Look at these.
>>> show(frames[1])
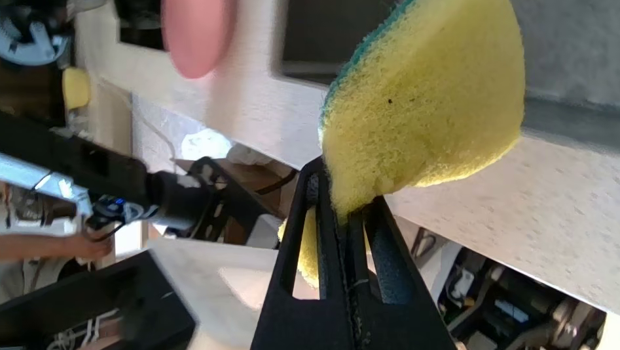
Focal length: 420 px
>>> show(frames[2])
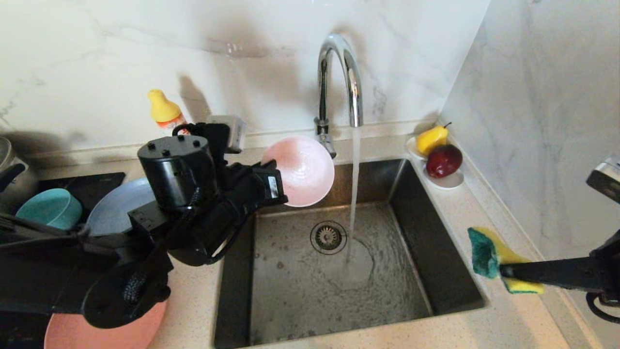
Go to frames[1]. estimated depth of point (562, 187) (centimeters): 29.7
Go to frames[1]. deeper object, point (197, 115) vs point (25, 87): point (25, 87)
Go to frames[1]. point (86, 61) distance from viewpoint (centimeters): 123.6
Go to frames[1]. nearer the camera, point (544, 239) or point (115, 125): point (544, 239)
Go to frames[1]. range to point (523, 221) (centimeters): 31.9
